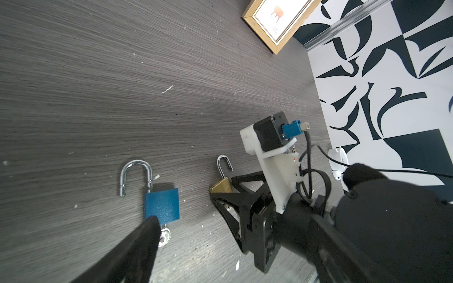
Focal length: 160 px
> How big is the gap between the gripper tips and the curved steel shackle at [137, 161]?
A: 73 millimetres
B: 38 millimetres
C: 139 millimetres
C
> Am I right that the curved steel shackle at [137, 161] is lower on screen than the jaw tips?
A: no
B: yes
A
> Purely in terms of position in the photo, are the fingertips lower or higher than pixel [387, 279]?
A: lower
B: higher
B
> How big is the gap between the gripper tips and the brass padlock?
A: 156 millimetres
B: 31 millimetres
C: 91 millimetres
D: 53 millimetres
A
